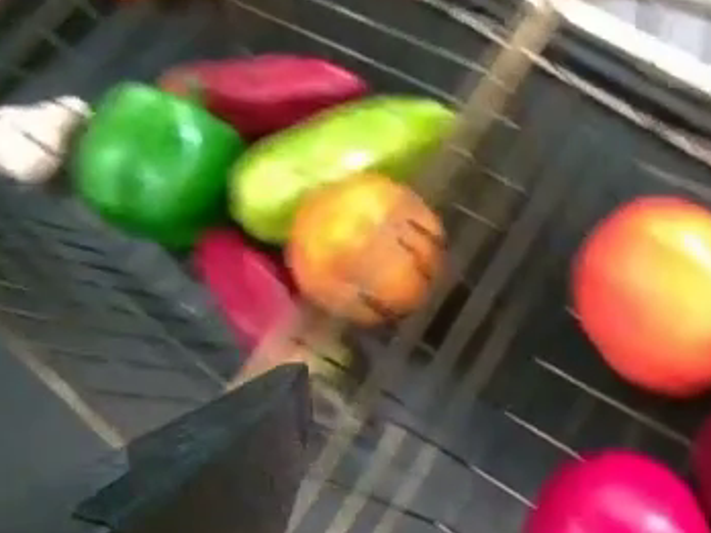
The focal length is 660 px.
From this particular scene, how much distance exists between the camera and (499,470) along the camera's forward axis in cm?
29.1

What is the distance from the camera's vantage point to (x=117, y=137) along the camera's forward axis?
37.3 centimetres

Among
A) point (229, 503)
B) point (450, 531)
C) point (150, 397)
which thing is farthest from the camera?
point (150, 397)

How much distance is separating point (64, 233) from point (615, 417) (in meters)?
0.360

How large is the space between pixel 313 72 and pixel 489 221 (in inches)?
5.52

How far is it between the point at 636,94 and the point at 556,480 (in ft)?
0.679

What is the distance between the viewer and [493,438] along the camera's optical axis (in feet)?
0.978

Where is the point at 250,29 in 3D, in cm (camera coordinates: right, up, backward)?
(-7.0, 16.3, -48.2)

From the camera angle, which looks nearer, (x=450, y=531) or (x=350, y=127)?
(x=450, y=531)

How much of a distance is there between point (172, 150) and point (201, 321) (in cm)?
9.4

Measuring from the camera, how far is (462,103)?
0.385 m

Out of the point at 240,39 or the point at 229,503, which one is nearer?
the point at 229,503

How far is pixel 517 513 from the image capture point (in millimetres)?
279

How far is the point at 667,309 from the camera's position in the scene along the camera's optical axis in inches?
9.11

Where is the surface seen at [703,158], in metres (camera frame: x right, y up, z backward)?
(0.175, 0.055, -0.309)

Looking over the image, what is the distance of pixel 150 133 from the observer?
0.370 m

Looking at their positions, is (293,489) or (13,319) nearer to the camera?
(293,489)

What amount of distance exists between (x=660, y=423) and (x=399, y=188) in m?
0.153

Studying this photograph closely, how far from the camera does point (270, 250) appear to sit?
361mm

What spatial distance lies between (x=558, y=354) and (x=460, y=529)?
91 mm

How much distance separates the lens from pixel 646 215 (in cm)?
25.0

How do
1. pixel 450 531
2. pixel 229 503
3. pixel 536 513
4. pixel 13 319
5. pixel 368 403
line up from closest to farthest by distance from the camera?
pixel 229 503 → pixel 536 513 → pixel 450 531 → pixel 368 403 → pixel 13 319

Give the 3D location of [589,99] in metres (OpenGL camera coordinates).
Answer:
(0.129, 0.093, -0.351)
